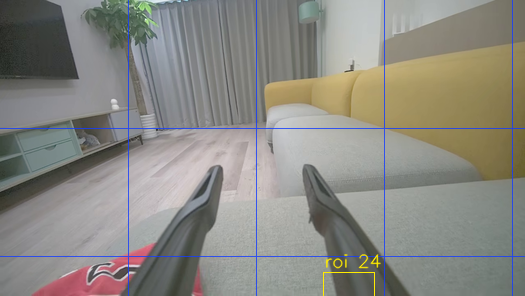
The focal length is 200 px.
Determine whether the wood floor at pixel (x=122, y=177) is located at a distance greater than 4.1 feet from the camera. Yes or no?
yes
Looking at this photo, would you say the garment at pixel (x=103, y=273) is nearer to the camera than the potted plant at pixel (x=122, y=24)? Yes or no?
yes
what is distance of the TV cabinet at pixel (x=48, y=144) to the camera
4.9 feet
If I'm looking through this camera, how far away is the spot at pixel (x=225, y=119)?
12.3 feet
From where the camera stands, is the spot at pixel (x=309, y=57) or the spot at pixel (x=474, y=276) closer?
the spot at pixel (x=474, y=276)
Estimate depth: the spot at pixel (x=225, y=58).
11.2 feet
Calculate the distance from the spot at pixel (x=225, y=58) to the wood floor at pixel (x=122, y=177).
8.6 feet
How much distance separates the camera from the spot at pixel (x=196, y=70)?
11.4 feet
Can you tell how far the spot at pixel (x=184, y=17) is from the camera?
10.6 feet
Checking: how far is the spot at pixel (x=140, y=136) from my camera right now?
9.1 feet
